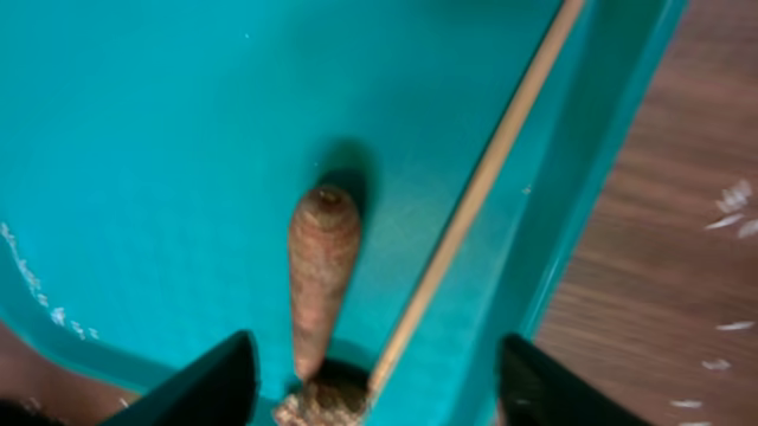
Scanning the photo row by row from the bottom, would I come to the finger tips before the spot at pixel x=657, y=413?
no
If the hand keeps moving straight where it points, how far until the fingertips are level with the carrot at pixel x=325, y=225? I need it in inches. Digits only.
1.7
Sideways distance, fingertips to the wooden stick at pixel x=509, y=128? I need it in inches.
right 1.7
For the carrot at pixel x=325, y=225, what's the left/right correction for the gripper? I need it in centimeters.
left 1.7
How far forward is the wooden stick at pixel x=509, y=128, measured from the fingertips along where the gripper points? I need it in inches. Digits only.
2.0
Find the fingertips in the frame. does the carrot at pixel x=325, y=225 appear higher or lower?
higher
